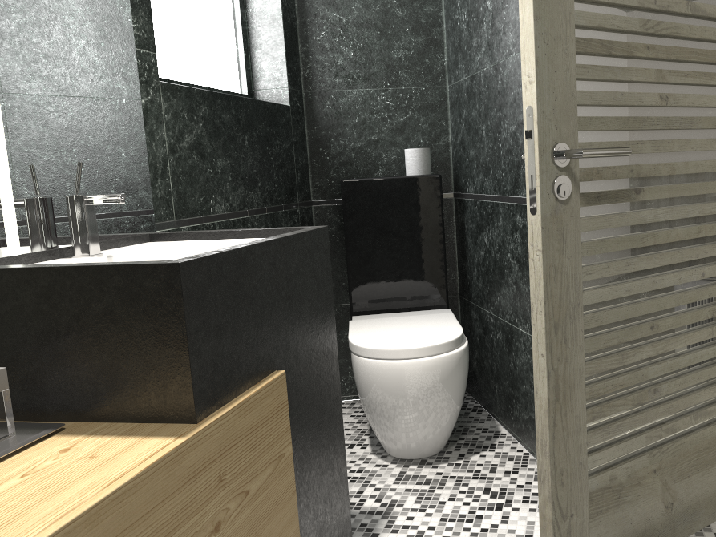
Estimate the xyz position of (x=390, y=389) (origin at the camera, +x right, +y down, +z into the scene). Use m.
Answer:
(0.13, 0.47, 2.71)

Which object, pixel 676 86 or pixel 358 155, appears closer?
pixel 676 86

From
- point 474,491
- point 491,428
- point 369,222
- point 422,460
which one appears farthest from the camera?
point 369,222

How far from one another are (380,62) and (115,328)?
2.48 metres

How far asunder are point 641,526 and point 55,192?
1.87m

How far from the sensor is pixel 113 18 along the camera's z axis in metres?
2.17

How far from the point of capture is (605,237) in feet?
6.06

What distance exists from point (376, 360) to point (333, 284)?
42.1 inches

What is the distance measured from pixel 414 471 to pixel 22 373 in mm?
1678

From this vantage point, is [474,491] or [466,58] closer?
[474,491]

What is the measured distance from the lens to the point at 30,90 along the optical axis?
1863mm

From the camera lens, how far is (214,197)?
277 cm

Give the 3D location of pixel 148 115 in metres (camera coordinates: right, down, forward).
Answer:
(-0.67, -0.50, 2.39)

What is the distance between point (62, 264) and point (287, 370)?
23.5 inches

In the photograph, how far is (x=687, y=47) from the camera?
192cm

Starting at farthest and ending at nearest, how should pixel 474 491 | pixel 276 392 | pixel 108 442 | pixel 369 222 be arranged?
pixel 369 222 > pixel 474 491 > pixel 276 392 > pixel 108 442

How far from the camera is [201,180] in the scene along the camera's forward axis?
106 inches

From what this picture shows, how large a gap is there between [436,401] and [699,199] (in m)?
1.26

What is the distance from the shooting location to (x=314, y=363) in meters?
2.03

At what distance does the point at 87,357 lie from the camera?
1.50 m

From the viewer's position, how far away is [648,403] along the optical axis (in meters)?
1.99

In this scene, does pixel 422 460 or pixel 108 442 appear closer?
pixel 108 442

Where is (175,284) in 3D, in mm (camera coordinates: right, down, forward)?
(-345, 31, 1413)
